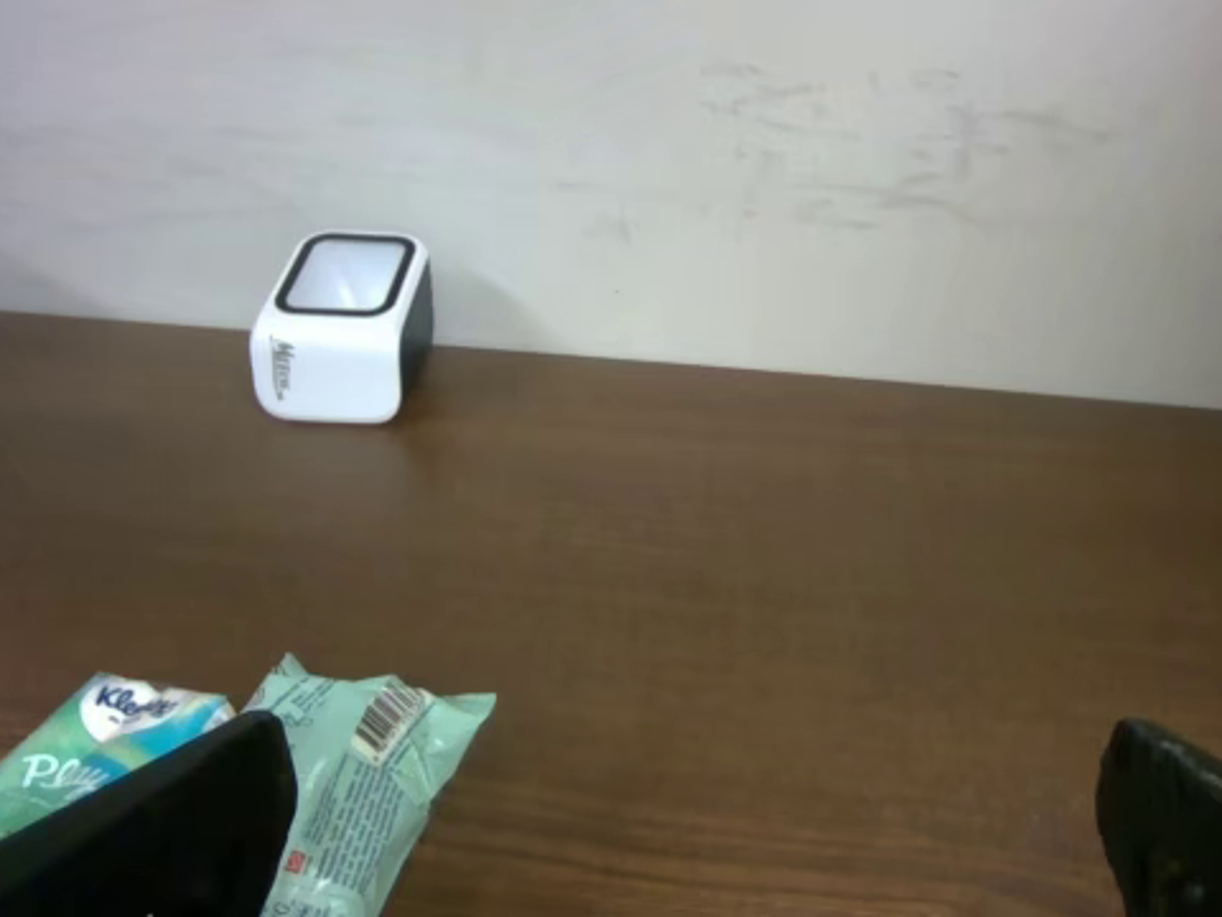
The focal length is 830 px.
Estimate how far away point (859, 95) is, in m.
0.537
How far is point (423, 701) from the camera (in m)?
0.276
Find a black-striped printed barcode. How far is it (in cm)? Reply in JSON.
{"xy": [398, 704], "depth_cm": 27.0}
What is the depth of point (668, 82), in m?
0.541
